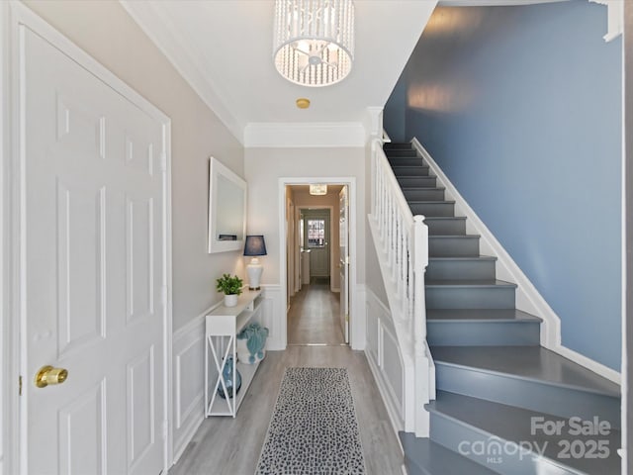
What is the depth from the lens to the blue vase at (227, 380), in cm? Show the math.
Edges: (236, 360), (224, 398)
Physical span across the line of sight: about 32.3 cm
Span in pixels = sqrt((236 - 224)^2 + (398 - 360)^2) = 40 px
Focal length: about 280 px
Depth = focal length * physical span / span in pixels = 280 * 32.3 / 40 = 226.1 cm
